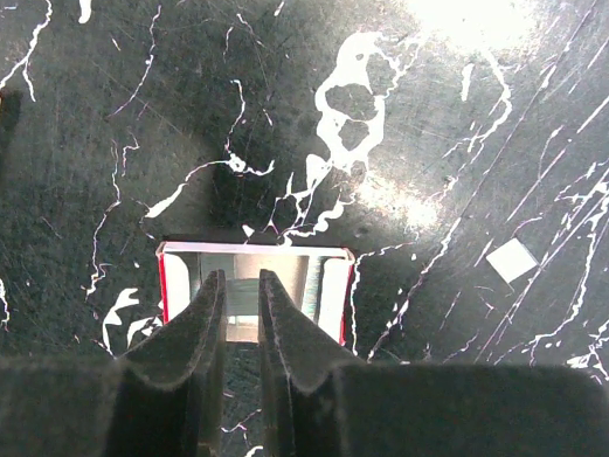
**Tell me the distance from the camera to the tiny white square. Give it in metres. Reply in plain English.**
It's roughly 0.166 meters from the lens.

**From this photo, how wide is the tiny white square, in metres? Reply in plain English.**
0.013 meters

